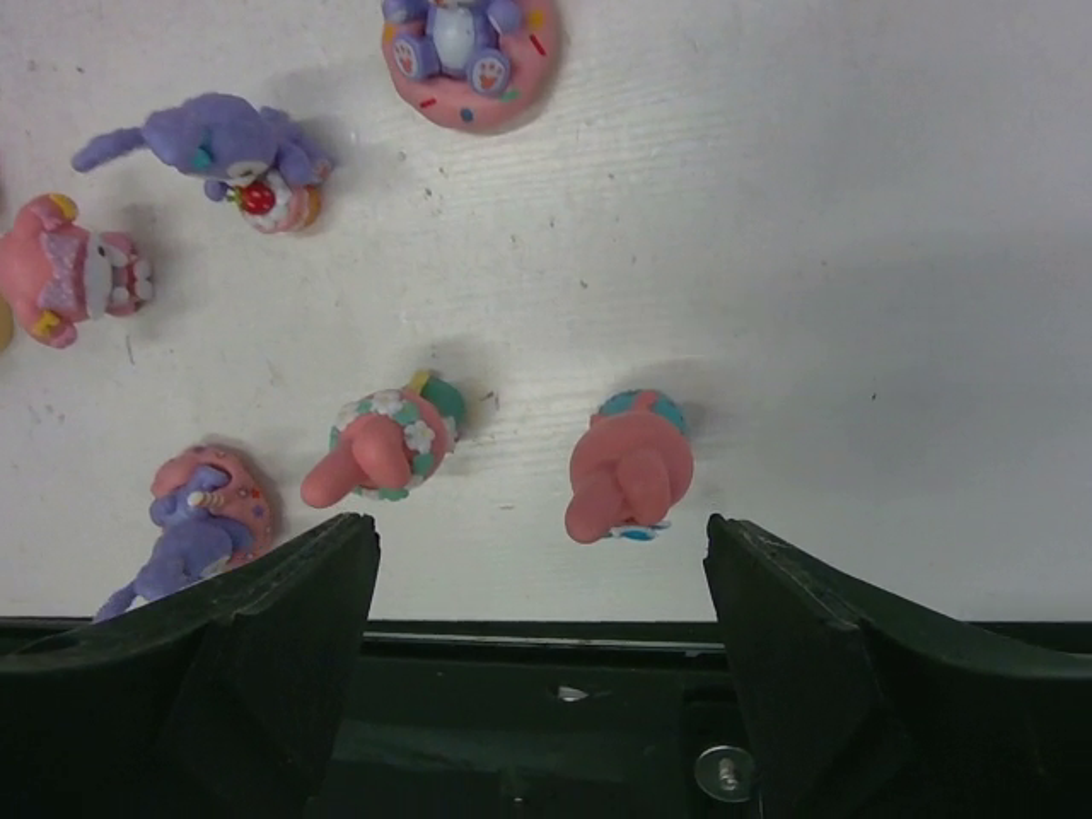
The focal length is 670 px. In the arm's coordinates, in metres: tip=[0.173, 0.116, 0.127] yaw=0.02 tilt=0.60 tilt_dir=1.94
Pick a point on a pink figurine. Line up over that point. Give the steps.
Pink figurine: pixel (632, 468)
Spot straight below the gripper: (606, 359)
Error right in the image ≈ 0.017 m
Error up in the image ≈ -0.020 m
Image right, in the arm's axes = (cos(yaw), sin(yaw)) = (cos(0.02), sin(0.02)) = (1.000, 0.020)
Image up, in the arm's axes = (-sin(yaw), cos(yaw)) = (-0.020, 1.000)
Move = error right · image right + error up · image up = 0.017 · (1.000, 0.020) + (-0.020) · (-0.020, 1.000) = (0.017, -0.020) m
Target = tip + move = (0.173, 0.116) + (0.017, -0.020) = (0.190, 0.096) m
Distance to move = √(0.017² + (-0.020)²) = 0.026 m
Already lined up (within 0.02 m)? 0.026 ≥ 0.02, so no
